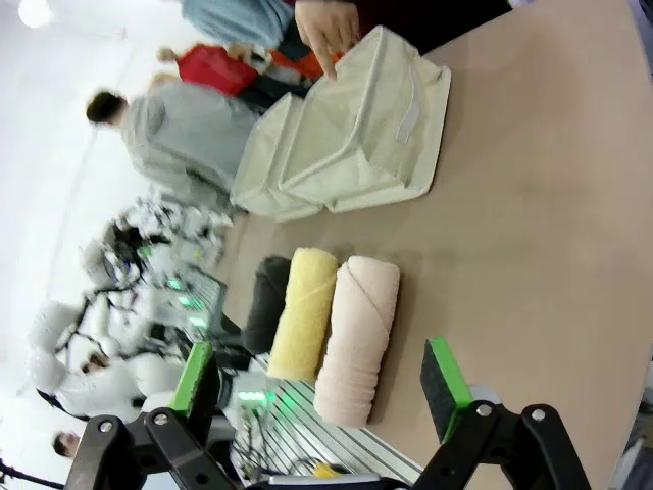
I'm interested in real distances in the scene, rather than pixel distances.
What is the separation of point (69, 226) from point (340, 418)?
462.6 cm

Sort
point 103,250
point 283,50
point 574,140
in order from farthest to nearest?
1. point 283,50
2. point 103,250
3. point 574,140

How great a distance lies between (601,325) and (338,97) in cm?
61.6

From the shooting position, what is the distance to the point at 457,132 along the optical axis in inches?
17.98

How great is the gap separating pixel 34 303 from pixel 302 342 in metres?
4.551

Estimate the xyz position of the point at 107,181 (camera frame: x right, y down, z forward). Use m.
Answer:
(-2.762, -0.903, 4.031)

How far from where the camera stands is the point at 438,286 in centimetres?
42.0

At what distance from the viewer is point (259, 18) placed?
5.362 ft

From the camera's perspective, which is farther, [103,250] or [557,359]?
[103,250]

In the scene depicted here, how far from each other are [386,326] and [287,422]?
0.613 m

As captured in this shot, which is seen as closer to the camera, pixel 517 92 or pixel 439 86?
pixel 517 92

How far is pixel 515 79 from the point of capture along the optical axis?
380mm

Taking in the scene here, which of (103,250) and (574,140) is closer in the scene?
(574,140)

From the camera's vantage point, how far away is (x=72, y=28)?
3.580m

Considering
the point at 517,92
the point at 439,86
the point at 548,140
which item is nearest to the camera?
the point at 548,140

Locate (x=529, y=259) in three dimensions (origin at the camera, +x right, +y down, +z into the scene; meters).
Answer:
(0.194, 0.006, 0.320)

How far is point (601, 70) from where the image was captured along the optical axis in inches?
10.66

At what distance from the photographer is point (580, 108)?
0.294 meters

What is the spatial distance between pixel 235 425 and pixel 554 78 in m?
1.132

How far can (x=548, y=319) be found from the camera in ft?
0.939

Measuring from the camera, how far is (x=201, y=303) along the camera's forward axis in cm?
247.4

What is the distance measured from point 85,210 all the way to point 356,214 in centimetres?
446.3

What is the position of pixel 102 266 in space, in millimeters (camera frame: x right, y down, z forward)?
(-700, 43, 1006)
